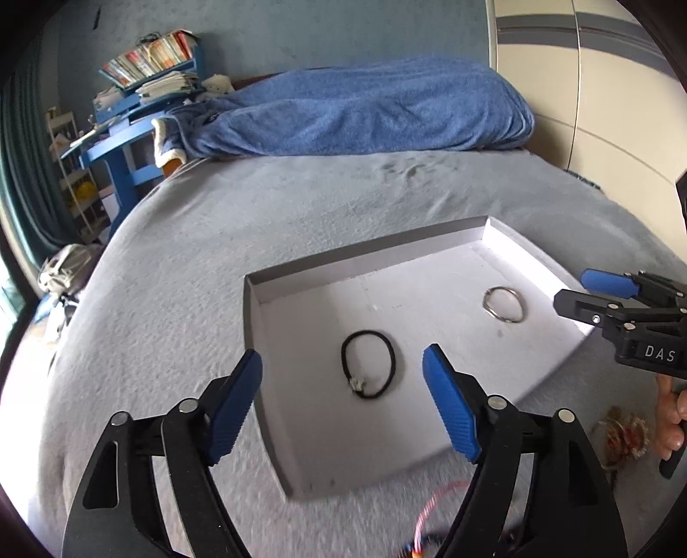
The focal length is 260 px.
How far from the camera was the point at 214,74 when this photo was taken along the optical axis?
1.014m

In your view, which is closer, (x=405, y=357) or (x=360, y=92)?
(x=405, y=357)

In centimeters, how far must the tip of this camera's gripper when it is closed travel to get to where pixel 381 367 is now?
7.1

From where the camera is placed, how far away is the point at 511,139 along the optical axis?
0.715m

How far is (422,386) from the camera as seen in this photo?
174 millimetres

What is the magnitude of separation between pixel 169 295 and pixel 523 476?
380 mm

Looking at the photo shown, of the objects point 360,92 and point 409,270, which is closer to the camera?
point 409,270

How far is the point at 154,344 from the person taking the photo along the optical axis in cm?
21.0

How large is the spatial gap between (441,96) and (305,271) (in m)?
0.897

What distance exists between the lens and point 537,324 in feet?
0.654

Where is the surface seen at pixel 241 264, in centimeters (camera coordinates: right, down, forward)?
(-12.5, -2.4, 30.7)

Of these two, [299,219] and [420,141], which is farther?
[420,141]

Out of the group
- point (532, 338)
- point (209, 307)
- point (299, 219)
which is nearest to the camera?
point (532, 338)

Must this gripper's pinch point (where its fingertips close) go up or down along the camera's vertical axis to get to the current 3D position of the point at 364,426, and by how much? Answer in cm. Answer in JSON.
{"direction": "down", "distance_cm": 5.8}

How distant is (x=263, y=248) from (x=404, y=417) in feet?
0.861

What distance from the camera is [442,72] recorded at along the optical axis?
0.739m

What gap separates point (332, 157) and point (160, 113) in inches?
35.40

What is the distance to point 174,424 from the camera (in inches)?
2.30

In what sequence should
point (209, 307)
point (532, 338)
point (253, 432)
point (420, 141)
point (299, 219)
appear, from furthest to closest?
1. point (420, 141)
2. point (299, 219)
3. point (209, 307)
4. point (532, 338)
5. point (253, 432)

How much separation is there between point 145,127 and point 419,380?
1418 mm

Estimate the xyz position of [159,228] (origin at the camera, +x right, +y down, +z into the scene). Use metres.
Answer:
(-0.340, -0.103, 0.394)

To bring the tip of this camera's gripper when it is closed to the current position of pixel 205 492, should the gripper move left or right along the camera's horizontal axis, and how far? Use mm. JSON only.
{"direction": "left", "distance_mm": 31}

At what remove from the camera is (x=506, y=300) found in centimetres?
22.7

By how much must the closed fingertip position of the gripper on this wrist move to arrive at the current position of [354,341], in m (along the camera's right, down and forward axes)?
(0.009, 0.011, 0.079)

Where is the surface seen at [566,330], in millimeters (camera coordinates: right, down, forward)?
(218, 46, 187)

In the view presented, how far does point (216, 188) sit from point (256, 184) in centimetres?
11.0

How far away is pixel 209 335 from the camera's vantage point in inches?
8.75
